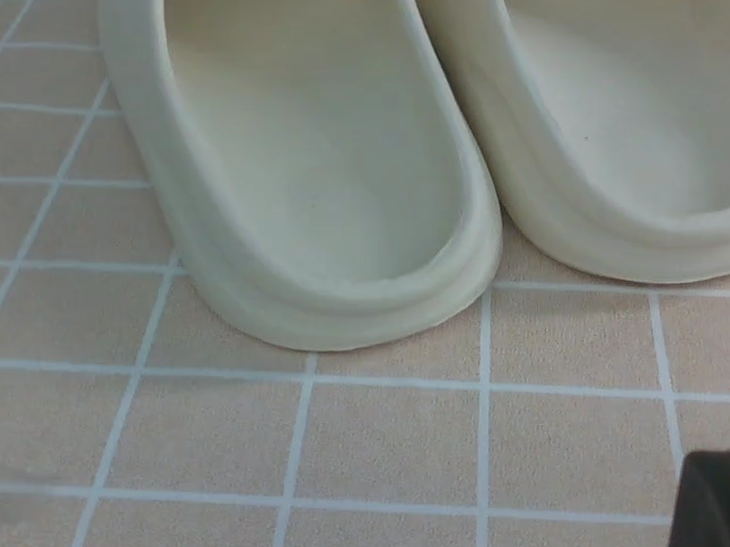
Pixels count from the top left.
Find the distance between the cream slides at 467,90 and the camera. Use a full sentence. Relative to the camera, the cream slides at 467,90 sits at a depth of 33.6 centimetres.
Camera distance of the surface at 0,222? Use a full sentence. The camera sees the surface at 0,222 at a depth of 33.1 centimetres.
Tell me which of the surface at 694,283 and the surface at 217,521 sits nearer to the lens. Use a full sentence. Between the surface at 217,521 and the surface at 694,283, the nearer to the camera turns out to be the surface at 217,521.
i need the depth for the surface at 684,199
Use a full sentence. Seen from the camera, the surface at 684,199 lies at a depth of 29.5 centimetres.
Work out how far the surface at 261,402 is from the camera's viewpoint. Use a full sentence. The surface at 261,402 is at a depth of 27.3 centimetres.
